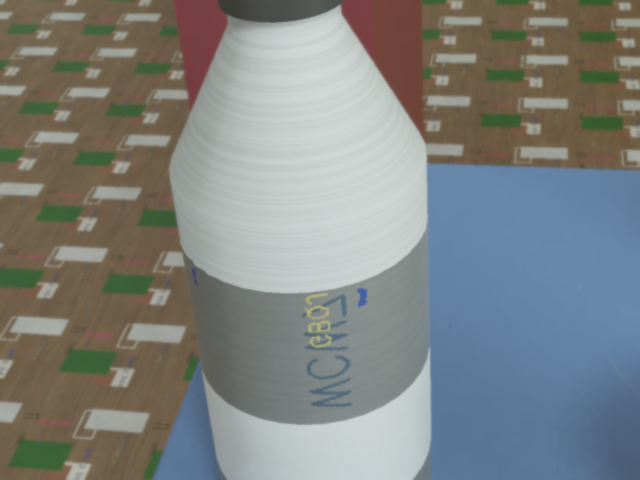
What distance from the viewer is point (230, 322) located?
0.279 metres

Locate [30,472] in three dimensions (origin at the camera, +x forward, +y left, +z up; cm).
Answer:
(147.7, 37.6, -30.2)

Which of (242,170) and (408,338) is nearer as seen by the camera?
(242,170)

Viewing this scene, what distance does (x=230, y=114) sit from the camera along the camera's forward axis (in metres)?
0.257

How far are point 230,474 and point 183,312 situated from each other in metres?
1.424

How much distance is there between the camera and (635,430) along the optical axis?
0.373 metres

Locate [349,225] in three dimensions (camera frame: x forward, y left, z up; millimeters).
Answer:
(258, -7, 3)

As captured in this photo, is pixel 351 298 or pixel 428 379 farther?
pixel 428 379

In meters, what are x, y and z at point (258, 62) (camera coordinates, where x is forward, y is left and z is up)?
(0.252, 0.014, 0.039)

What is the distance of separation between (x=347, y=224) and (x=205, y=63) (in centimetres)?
119.1

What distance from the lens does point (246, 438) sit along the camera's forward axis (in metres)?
0.302

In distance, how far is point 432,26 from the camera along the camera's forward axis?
8.224 ft

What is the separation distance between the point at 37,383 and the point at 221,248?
1.421m

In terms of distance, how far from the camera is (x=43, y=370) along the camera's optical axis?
1.642m

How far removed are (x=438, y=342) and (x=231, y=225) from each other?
0.173 meters

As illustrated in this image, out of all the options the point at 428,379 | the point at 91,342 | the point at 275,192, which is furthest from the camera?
the point at 91,342

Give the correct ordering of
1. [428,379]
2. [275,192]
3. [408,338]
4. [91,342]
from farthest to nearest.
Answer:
1. [91,342]
2. [428,379]
3. [408,338]
4. [275,192]

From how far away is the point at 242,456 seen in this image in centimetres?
30.8

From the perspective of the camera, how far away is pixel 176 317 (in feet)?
5.651

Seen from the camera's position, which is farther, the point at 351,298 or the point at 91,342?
the point at 91,342

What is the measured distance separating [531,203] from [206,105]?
251 millimetres

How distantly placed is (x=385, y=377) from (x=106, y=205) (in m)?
1.752

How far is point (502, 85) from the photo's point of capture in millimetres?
2260
